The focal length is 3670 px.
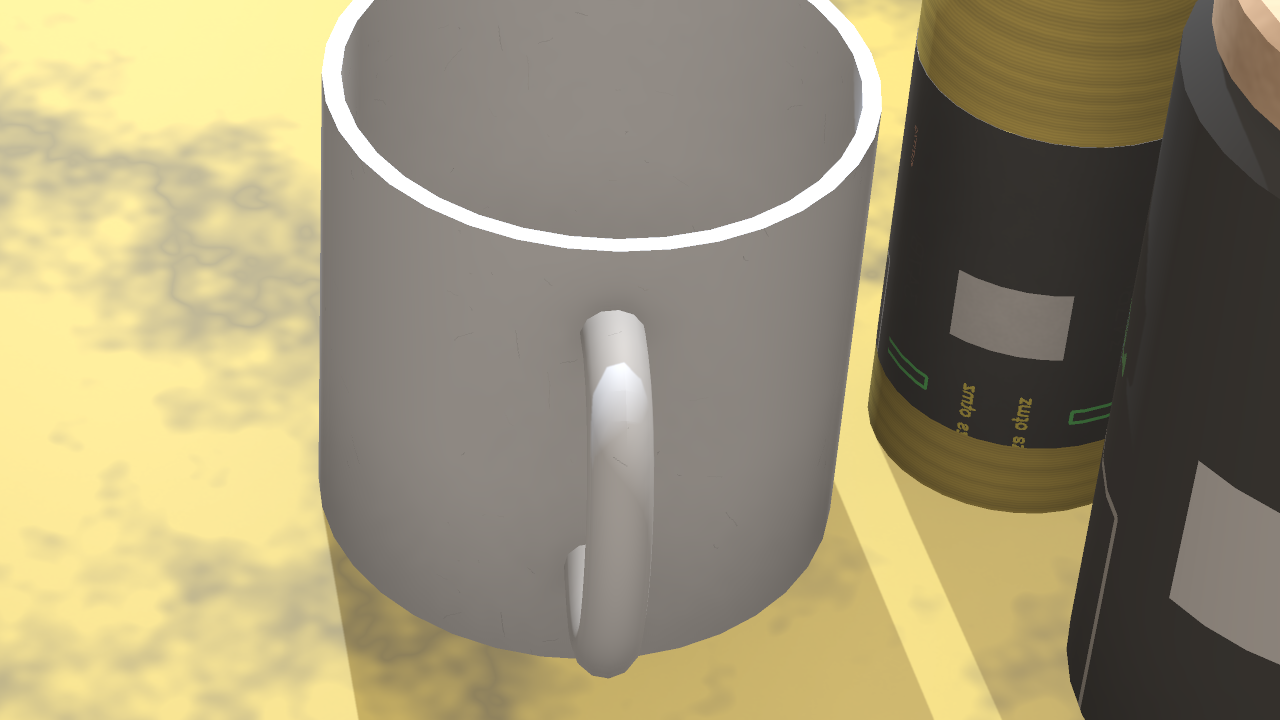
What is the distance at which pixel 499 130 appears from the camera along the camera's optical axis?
63.1cm

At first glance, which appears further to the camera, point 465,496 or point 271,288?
point 271,288

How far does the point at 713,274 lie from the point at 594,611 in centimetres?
5.4

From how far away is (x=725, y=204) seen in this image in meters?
0.636

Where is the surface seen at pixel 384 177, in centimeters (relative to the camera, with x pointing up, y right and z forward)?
(2.8, -3.9, 55.4)

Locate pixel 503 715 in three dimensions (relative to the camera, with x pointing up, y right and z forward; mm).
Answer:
(-57, -22, 588)

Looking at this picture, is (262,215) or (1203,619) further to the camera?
(262,215)

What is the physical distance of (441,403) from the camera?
1.875 feet

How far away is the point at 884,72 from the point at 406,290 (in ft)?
0.633

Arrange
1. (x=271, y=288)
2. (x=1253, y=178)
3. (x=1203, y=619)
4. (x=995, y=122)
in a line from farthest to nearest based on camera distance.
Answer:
(x=271, y=288)
(x=995, y=122)
(x=1203, y=619)
(x=1253, y=178)

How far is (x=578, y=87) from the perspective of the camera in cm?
62.9

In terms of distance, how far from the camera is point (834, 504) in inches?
24.85

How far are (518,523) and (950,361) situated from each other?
84mm

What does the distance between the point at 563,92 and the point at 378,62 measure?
4.2 cm

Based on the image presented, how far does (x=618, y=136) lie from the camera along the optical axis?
0.636 m

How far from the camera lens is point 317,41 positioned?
0.726 metres

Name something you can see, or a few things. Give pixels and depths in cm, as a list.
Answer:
- mug (588, 326): 55.0 cm

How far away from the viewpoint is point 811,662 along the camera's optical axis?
601 mm
